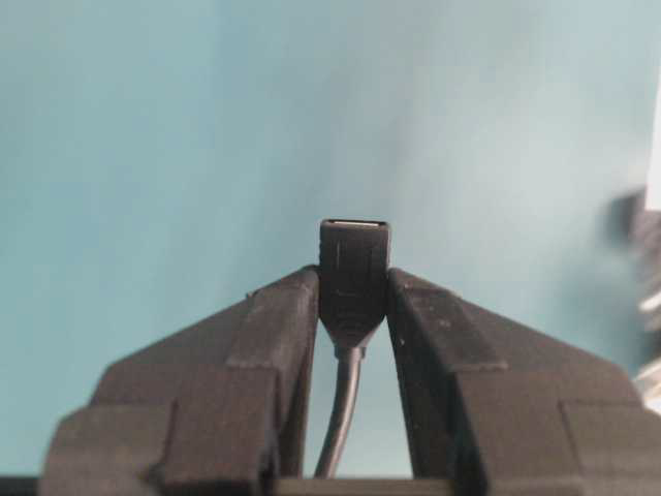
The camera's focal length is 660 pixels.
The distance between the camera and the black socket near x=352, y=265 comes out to 155 mm.
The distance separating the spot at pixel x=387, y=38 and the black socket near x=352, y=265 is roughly 234 mm.
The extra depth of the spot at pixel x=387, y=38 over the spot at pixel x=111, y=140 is 72 mm.
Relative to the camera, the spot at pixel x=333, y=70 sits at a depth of 340 mm.
